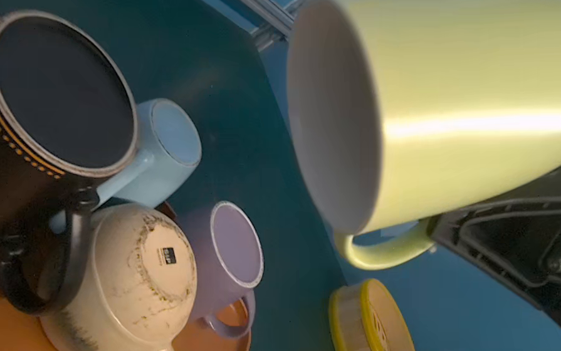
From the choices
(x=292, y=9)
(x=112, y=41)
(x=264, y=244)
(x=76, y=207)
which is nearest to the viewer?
(x=76, y=207)

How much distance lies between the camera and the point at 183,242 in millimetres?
298

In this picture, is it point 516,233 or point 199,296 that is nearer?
point 516,233

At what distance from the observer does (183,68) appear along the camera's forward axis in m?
0.57

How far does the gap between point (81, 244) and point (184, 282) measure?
0.08 meters

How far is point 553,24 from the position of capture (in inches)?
5.62

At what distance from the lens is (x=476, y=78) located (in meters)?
0.13

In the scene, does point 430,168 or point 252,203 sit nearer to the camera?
point 430,168

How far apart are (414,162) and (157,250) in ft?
0.63

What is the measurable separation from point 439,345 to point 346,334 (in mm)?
239

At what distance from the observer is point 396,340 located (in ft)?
2.43

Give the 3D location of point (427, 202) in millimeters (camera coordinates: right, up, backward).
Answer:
(46, -8, -143)

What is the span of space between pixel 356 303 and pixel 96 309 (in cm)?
48.0

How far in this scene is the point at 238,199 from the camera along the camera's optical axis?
567mm

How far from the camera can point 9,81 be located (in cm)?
19.1

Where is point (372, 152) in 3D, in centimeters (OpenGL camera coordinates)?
(2.7, 0.6, -13.1)

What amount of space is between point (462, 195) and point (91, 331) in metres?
0.22

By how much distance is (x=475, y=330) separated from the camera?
769 mm

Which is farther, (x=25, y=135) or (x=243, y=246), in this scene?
(x=243, y=246)

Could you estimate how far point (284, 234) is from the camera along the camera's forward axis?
25.42 inches

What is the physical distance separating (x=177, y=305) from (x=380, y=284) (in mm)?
530

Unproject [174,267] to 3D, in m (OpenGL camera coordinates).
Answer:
(-0.072, -0.057, -0.279)

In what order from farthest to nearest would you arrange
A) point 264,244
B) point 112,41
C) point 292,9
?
point 292,9 → point 264,244 → point 112,41
